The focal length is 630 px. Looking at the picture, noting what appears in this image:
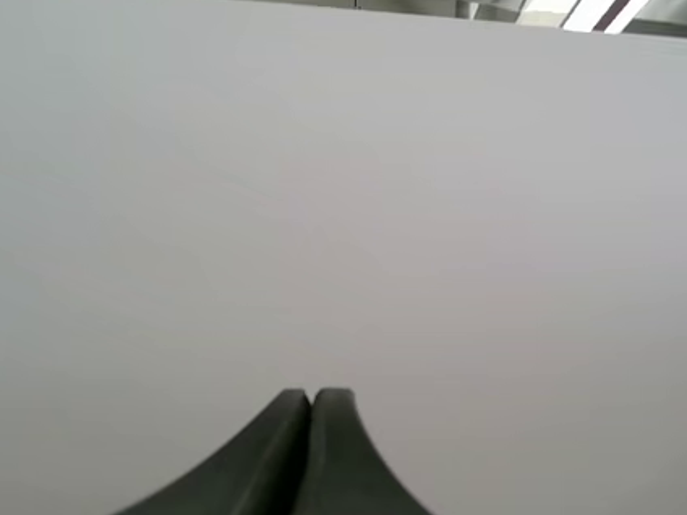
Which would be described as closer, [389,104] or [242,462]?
[242,462]

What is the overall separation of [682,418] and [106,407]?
378 mm

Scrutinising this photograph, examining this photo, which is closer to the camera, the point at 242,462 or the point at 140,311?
the point at 242,462

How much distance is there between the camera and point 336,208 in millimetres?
409

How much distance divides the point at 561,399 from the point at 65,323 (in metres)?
0.325

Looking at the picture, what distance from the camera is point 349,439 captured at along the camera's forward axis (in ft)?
0.309

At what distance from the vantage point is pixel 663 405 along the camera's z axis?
406 millimetres

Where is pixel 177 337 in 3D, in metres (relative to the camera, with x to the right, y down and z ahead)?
(-0.106, 0.051, 0.412)

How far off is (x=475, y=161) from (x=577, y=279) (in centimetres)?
10.4

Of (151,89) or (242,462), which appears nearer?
(242,462)

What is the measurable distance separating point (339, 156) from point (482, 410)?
0.191 m

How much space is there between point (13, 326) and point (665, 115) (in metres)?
0.451

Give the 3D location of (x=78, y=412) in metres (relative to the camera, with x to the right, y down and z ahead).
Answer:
(-0.168, 0.099, 0.412)

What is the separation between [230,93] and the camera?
407 millimetres

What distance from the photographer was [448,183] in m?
0.410

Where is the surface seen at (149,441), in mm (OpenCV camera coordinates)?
(-123, 117, 411)

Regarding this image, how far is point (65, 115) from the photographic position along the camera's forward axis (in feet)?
1.338

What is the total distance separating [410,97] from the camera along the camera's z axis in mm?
408

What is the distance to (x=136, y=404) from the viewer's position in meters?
0.412

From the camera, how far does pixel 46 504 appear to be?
412 mm

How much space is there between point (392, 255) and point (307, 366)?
0.091 m
